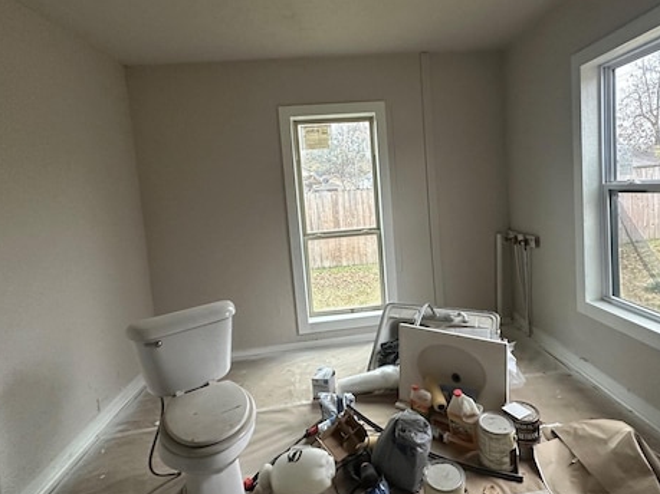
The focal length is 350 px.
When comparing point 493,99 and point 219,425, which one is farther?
point 493,99

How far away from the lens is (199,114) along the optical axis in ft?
8.66

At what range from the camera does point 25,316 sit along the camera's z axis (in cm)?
174

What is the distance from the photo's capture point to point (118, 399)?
2.40 meters

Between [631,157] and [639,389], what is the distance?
3.80ft

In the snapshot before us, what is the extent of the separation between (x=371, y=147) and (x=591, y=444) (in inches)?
86.7

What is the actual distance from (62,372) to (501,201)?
2.94m

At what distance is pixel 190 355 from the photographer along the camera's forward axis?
168 centimetres

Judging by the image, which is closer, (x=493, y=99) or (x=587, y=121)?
(x=587, y=121)

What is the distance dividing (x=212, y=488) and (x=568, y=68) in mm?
2645

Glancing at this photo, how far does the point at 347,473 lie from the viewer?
1.56 m

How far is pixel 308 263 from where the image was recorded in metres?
2.89

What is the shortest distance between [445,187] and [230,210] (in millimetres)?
1663

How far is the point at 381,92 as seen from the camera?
2.58 m

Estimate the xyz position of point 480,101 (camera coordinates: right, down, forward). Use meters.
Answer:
(1.20, -1.16, 2.57)

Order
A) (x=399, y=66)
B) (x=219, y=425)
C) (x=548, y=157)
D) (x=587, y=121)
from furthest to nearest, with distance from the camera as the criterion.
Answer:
(x=399, y=66) → (x=548, y=157) → (x=587, y=121) → (x=219, y=425)

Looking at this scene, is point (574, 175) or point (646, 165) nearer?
point (646, 165)

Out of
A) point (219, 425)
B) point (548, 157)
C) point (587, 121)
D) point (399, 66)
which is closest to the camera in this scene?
point (219, 425)

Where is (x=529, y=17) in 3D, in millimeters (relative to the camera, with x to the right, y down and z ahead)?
(1276, -1465, 1977)

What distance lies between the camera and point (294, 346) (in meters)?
2.91

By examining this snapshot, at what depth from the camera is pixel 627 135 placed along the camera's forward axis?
160 cm

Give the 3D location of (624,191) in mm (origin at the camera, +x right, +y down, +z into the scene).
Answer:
(1549, -292, 1652)

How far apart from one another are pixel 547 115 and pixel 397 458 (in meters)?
2.10
